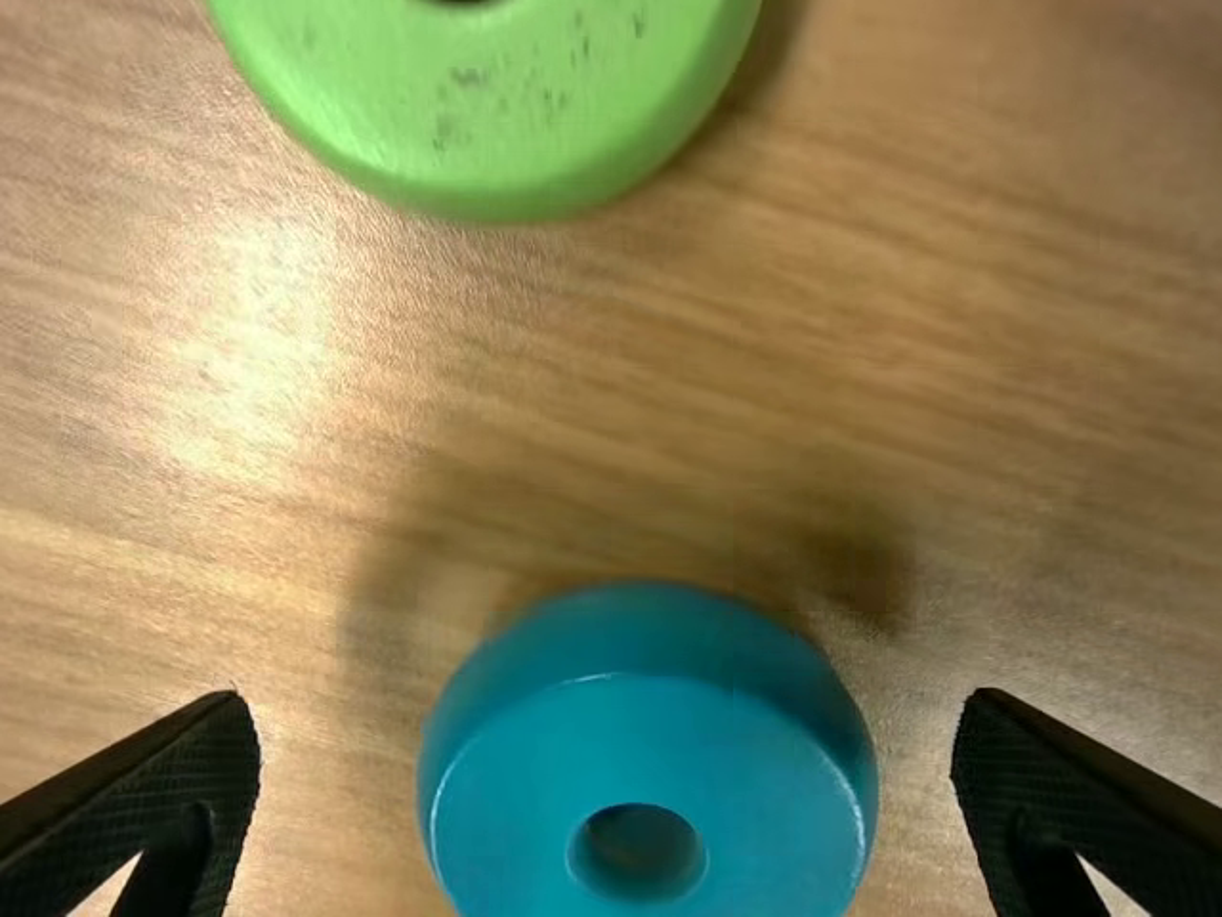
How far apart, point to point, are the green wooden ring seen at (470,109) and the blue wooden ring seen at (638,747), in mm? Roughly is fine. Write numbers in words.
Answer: Seventy-one millimetres.
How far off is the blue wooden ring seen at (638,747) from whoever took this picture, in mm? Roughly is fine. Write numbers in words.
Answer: Eighty-nine millimetres.
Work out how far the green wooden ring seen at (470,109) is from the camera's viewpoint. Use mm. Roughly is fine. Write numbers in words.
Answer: Sixty-six millimetres.
